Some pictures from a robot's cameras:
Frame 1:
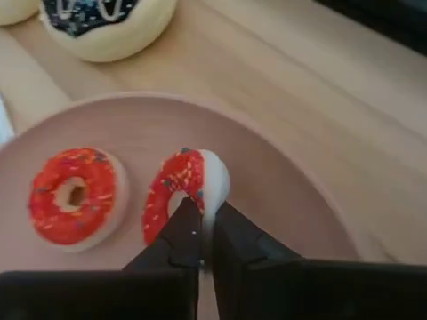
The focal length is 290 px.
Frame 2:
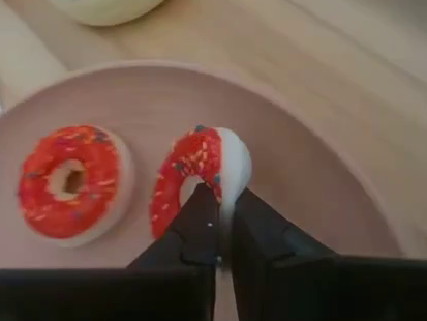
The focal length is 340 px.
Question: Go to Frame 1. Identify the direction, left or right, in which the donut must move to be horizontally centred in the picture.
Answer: right

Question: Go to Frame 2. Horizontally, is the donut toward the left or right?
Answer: left

